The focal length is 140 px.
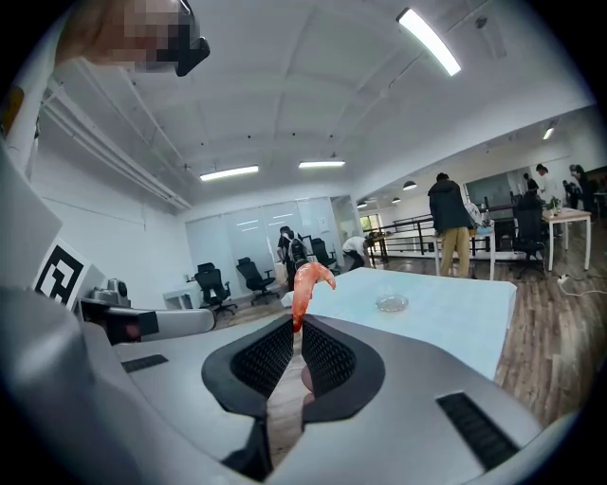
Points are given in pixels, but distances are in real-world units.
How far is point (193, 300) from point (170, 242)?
1.53 m

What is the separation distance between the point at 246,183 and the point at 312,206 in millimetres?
2021

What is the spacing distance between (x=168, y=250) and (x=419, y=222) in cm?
589.1

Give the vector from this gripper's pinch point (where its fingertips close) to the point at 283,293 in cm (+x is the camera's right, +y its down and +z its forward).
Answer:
(-41.8, 108.4, 303.3)

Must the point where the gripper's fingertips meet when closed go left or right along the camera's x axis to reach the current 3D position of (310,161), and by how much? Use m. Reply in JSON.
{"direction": "right", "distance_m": 0.203}

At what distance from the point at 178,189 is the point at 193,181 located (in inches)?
18.37

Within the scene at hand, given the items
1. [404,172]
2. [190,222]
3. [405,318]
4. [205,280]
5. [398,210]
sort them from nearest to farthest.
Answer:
[405,318], [205,280], [404,172], [190,222], [398,210]

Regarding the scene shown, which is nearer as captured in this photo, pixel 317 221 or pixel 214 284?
pixel 214 284

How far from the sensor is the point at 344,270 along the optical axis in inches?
149.53

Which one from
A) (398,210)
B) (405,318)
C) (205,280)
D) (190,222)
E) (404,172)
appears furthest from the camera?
(398,210)

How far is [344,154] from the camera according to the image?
3954mm

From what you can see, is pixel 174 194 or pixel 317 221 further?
pixel 317 221

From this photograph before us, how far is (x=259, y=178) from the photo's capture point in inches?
149.37

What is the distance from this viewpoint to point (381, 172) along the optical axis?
333.5cm

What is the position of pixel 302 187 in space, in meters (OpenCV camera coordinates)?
(0.006, -1.673, 4.104)

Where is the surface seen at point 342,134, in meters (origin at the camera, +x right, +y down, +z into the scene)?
(1.045, -2.790, 3.071)

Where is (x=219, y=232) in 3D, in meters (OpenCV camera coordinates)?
(-2.172, -0.281, 3.486)

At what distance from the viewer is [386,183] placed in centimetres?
329.6

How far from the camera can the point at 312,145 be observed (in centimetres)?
336.2

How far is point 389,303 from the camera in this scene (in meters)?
0.60

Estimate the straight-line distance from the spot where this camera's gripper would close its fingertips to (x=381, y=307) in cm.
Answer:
67.3

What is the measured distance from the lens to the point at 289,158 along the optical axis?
3716 millimetres

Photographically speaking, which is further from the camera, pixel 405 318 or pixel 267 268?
pixel 267 268

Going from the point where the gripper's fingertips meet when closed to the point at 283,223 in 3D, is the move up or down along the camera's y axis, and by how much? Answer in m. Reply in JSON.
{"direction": "up", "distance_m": 0.609}

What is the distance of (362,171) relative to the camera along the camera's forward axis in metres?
3.94

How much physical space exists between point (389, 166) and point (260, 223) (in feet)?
12.11

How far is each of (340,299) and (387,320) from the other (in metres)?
0.34
